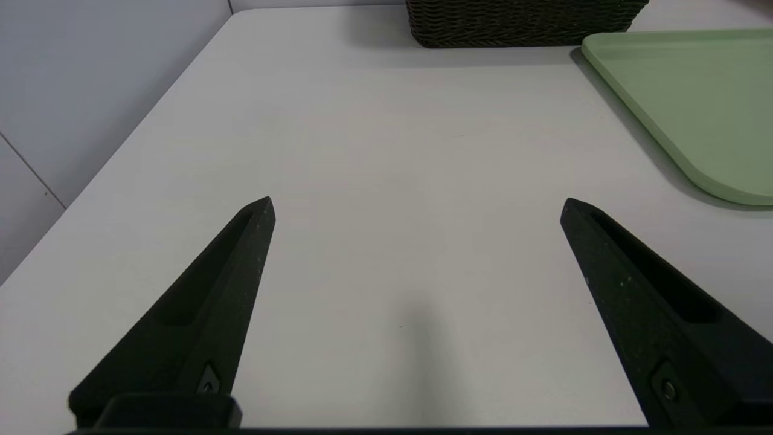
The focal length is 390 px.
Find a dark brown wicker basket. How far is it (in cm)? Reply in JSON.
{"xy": [452, 23], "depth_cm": 41.0}
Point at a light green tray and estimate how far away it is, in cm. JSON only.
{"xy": [688, 77], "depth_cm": 36.4}
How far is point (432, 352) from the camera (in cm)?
18.4
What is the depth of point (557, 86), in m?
0.364
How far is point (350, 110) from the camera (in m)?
0.344
